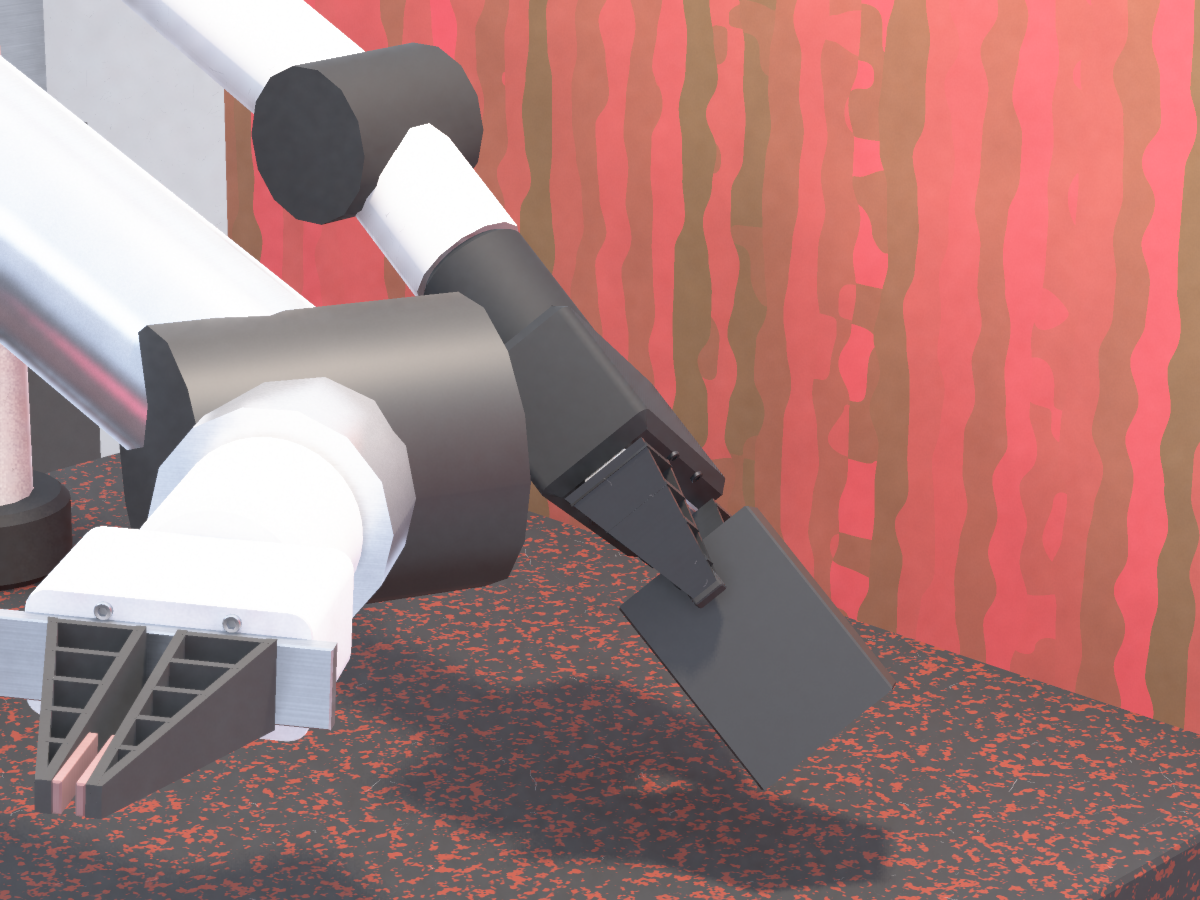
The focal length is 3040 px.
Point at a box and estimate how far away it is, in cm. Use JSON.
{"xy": [761, 650], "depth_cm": 105.8}
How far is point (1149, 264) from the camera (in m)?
1.176
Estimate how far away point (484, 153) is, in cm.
141.8
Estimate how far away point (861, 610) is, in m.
1.319
